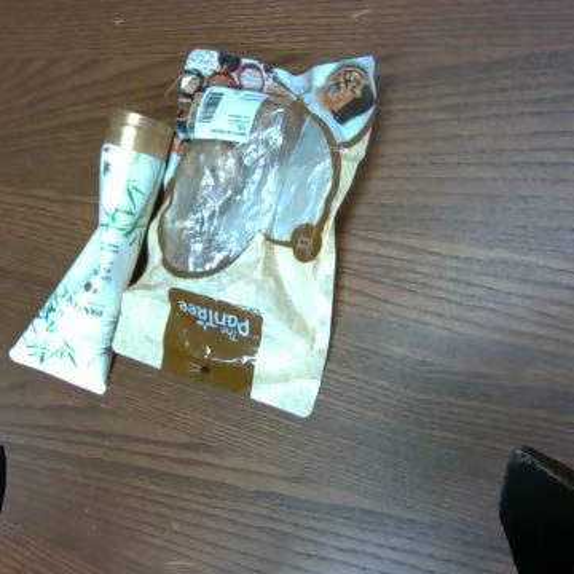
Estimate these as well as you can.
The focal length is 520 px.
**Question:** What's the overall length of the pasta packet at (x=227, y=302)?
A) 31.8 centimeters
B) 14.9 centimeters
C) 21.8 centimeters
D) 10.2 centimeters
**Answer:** C)

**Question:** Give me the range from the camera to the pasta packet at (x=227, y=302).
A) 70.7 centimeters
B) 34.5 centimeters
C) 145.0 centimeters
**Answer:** B)

